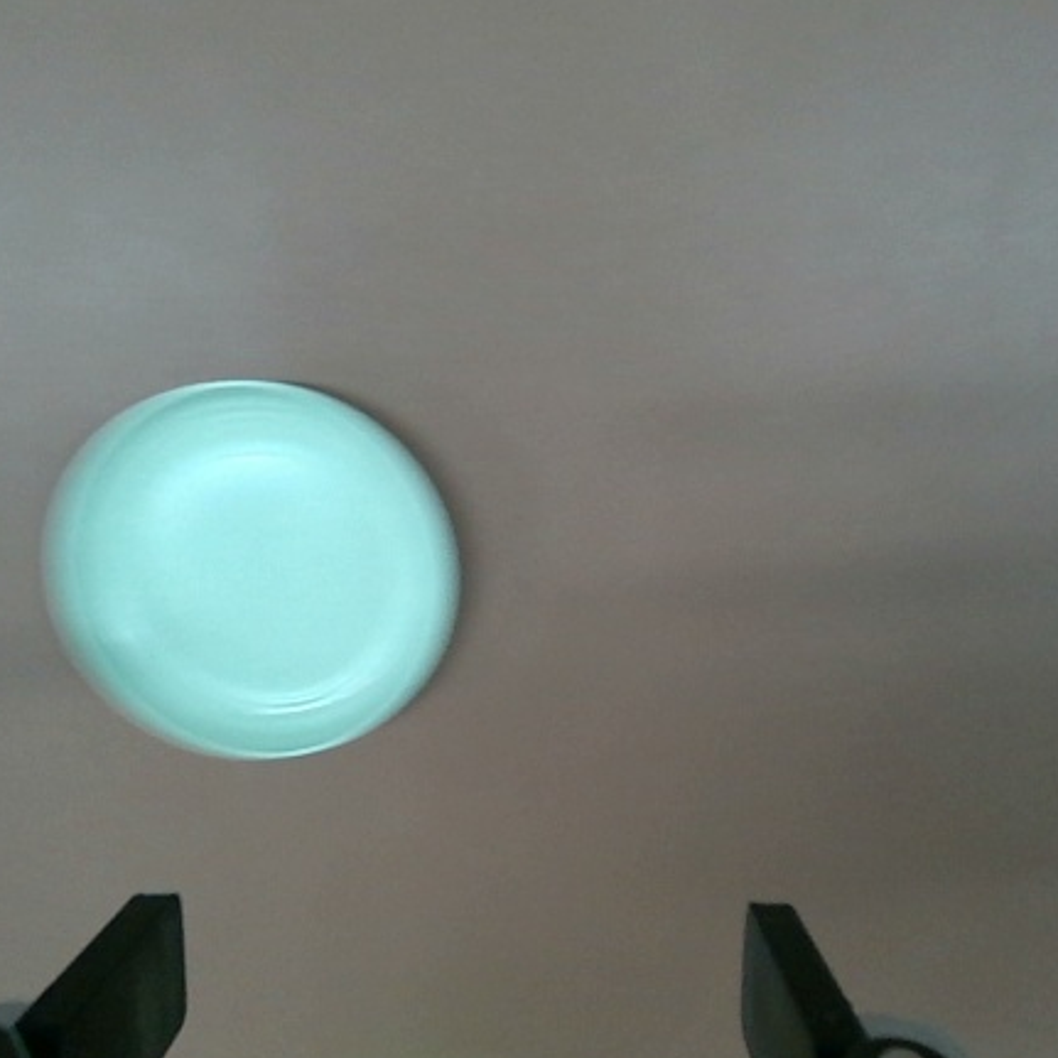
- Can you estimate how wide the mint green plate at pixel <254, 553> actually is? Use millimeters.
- ~218 mm
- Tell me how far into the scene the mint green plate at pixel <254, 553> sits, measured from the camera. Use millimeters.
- ~511 mm
